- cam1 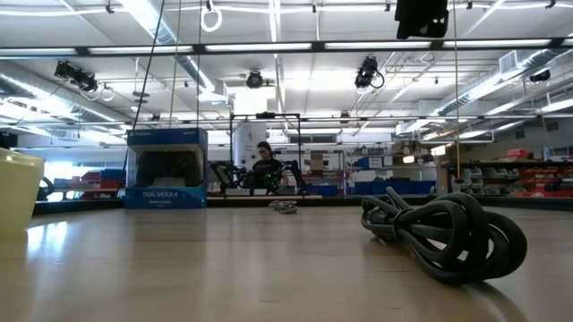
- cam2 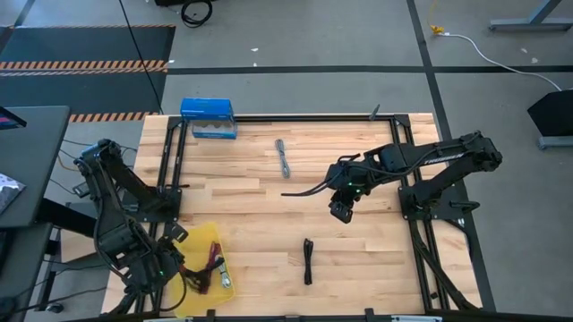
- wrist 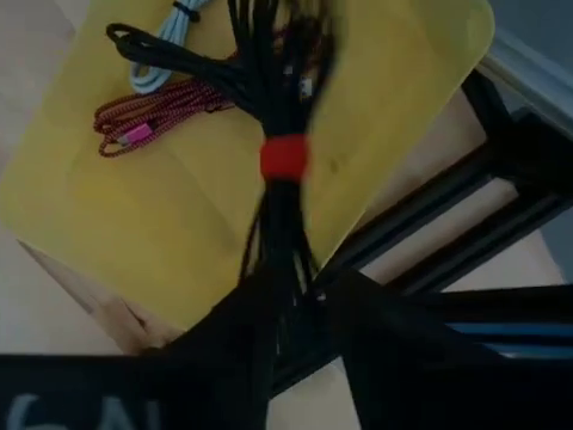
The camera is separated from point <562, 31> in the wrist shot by 28.5 cm.
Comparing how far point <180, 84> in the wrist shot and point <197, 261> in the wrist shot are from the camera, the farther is point <197, 261> in the wrist shot.
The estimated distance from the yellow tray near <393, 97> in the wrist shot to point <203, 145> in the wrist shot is 14.5 cm.
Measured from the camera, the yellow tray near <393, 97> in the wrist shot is 28.8 cm away.
